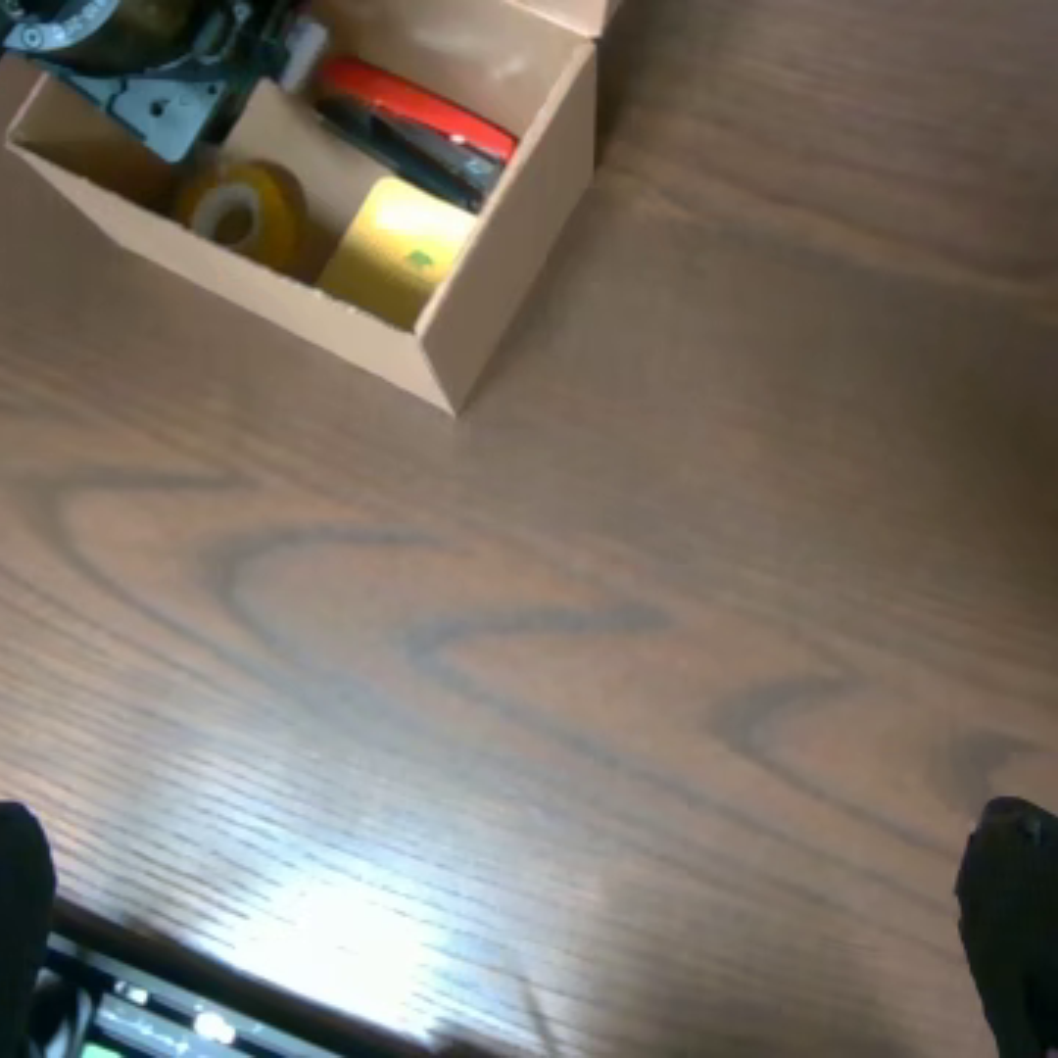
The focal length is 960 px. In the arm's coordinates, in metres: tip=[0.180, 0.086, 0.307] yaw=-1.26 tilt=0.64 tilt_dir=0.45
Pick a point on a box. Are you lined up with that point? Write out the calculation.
Box: pixel (504, 54)
Going straight down, the gripper lands at: (567, 756)
Error right in the image ≈ -0.021 m
Error up in the image ≈ 0.283 m
Image right, in the arm's axes = (cos(yaw), sin(yaw)) = (cos(-1.26), sin(-1.26)) = (0.306, -0.952)
Image up, in the arm's axes = (-sin(yaw), cos(yaw)) = (0.952, 0.306)
Move = error right × image right + error up × image up = -0.021 × (0.306, -0.952) + 0.283 × (0.952, 0.306) = (0.263, 0.107) m
New position = tip + move = (0.180, 0.086) + (0.263, 0.107) = (0.443, 0.193) m
Distance to move = √(0.263² + 0.107²) = 0.284 m
Lined up (within 0.02 m)? 0.284 ≥ 0.02, so no
